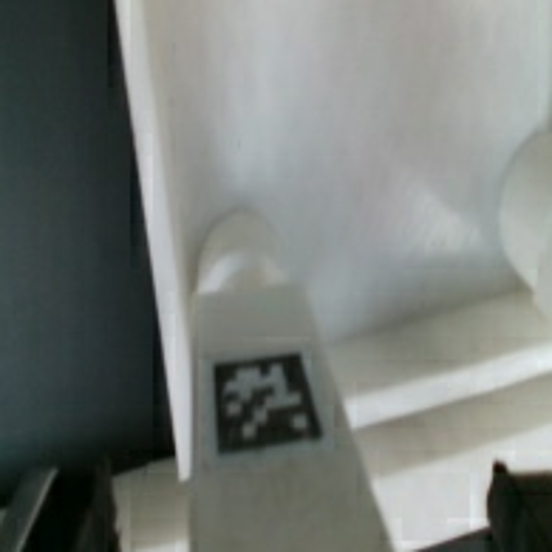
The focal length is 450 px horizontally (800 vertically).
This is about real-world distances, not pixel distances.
The direct distance between pixel 403,210 and pixel 428,462 works out to 5.2 centimeters.
Relative to the camera, pixel 363,482 sits at a depth of 7.6 centimeters.
Measured from the camera, pixel 428,462 is 15.9 centimeters away.
Checking pixel 9,111 against pixel 343,287, the one with less depth is pixel 9,111.
The depth of pixel 69,298 is 15.9 centimeters.
From the viewpoint of this photo, pixel 193,77 is 14.8 centimeters away.
Along the camera's viewing axis, pixel 403,210 is 16.7 centimeters out.
